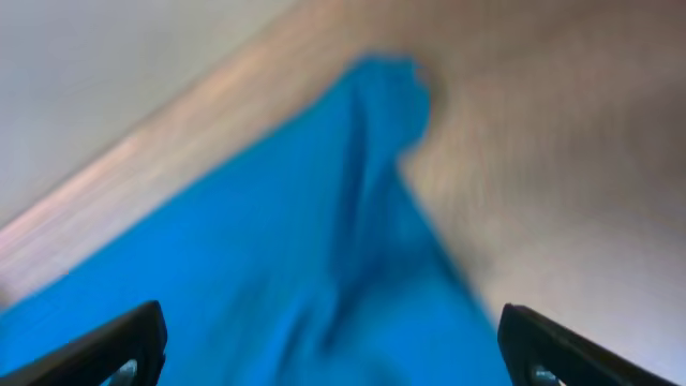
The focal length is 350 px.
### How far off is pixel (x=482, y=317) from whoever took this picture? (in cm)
Looks like 23.0 cm.

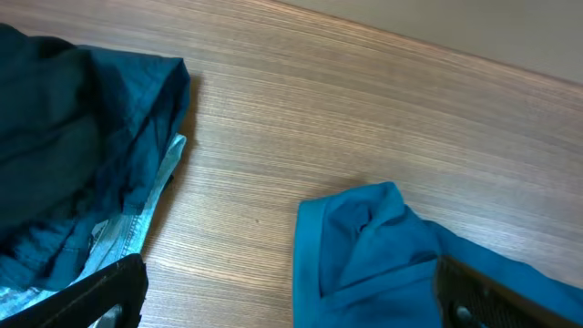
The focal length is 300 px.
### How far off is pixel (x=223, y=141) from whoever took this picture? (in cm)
Looks like 38.8 cm.

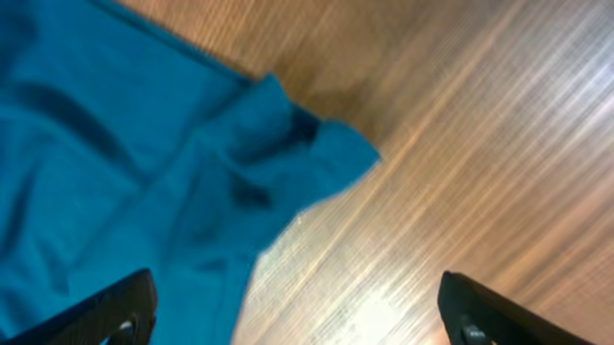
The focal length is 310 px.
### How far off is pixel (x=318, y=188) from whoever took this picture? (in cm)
Looks like 20.0 cm.

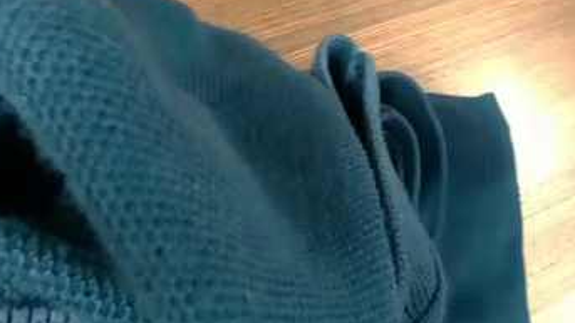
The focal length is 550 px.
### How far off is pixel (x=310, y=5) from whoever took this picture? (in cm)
Looks like 36.5 cm.

